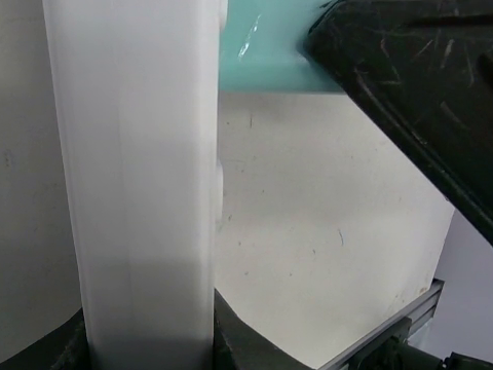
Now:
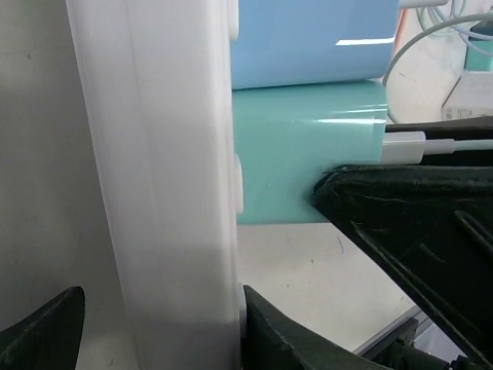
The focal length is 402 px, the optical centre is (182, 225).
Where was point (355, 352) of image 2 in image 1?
[347, 351]
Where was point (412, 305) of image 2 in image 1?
[403, 304]
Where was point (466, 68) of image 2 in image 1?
hidden
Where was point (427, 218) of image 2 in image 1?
moved
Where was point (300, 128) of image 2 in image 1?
moved
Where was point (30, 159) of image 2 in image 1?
[53, 126]
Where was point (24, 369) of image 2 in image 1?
on the gripper
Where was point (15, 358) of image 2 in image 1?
on the gripper
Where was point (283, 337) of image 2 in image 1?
on the gripper
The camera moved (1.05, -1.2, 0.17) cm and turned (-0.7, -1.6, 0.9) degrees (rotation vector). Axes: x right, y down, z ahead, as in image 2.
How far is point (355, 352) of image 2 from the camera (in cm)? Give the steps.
Match in image 1: (347, 351)
Lens distortion: small
Corrected for the turn = (347, 351) rotated by (0.7, 1.6, -0.9) degrees = (362, 344)
Parallax in y = 344 − 352 = -8 px, too small to triangulate
Estimated depth ≈ 43.0 cm
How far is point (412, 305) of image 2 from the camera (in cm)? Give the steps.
Match in image 1: (403, 304)
Lens distortion: small
Corrected for the turn = (403, 304) rotated by (0.7, 1.6, -0.9) degrees = (419, 297)
Parallax in y = 297 − 305 = -8 px, too small to triangulate
Estimated depth ≈ 55.4 cm
